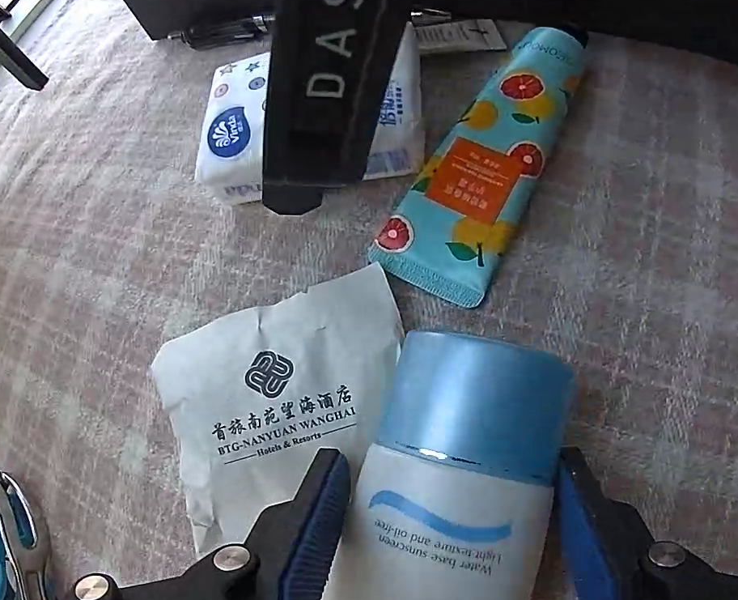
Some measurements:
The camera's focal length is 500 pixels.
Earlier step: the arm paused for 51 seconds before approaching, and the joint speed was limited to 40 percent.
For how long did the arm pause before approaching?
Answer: The arm paused for 51 seconds before approaching.
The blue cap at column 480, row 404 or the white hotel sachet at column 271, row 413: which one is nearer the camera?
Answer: The blue cap
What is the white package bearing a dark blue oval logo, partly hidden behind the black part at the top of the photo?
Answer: It is a pack of Vinda tissues.
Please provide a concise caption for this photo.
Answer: A gripper reaches towards several personal care items laid out on a plaid fabric surface.
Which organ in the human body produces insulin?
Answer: The pancreas
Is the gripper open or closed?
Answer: The gripper is open, with its two jaws apart on either side of a bottle.
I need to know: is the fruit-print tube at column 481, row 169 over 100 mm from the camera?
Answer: Yes
